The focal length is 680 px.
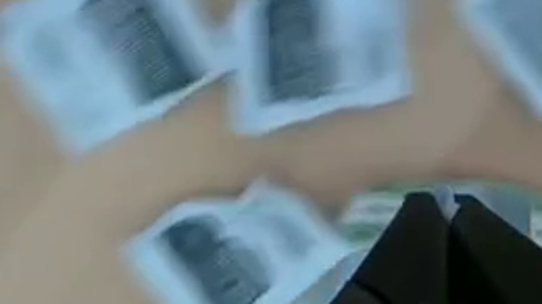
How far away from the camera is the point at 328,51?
0.199 meters

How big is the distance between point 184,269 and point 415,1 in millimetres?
108

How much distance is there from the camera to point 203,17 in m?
0.198

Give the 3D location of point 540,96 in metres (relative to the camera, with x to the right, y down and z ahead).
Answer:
(0.086, -0.017, 0.205)

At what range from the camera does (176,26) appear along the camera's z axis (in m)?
0.198

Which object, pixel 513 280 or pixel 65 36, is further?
pixel 65 36

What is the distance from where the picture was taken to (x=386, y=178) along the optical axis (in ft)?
0.700

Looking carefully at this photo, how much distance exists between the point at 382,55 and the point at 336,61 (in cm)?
1.4

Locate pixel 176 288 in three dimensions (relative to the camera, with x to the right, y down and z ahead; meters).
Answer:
(-0.028, 0.041, 0.217)

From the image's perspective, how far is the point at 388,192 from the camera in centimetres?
21.4

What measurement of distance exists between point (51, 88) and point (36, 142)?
17 millimetres

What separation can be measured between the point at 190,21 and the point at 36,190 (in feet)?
0.223

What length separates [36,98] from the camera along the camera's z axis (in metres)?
0.204

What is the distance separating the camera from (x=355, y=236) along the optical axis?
21.3 centimetres

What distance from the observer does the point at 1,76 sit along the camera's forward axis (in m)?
0.202

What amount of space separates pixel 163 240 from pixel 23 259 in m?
0.041

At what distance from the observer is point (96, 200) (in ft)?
0.700

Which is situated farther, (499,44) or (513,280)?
(499,44)

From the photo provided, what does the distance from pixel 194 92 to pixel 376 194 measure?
64 mm

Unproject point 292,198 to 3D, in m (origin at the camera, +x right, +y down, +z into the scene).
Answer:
(0.008, 0.014, 0.214)
